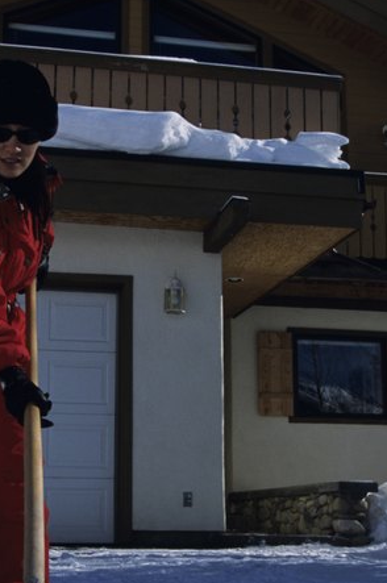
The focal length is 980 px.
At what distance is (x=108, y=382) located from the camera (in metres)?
8.44

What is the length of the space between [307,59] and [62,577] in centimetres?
941

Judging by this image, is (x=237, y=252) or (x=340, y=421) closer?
(x=237, y=252)

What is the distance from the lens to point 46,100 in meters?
2.84

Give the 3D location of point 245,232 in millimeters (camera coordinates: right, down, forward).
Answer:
(450, -510, 8583)

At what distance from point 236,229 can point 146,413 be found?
67.6 inches

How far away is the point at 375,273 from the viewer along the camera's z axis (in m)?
11.4

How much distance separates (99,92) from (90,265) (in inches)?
72.3

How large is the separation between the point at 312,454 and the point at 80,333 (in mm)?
4177

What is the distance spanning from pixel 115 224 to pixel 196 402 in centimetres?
170

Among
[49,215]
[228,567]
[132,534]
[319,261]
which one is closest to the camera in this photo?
[49,215]

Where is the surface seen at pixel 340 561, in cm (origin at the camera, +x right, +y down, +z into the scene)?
(95, 174, 621)

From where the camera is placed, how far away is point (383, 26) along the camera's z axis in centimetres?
1245

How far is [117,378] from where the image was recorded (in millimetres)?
8410

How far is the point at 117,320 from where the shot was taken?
8.54 meters

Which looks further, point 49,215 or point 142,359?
point 142,359

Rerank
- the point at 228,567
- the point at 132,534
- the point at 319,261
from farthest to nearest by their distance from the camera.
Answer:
the point at 319,261 → the point at 132,534 → the point at 228,567

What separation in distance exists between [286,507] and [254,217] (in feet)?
9.77

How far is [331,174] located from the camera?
337 inches

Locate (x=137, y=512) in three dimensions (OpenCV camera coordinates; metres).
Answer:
(-0.46, 1.84, 8.01)

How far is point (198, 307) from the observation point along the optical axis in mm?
8551

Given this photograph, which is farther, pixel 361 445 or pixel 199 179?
pixel 361 445

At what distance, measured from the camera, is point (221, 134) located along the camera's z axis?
28.2ft
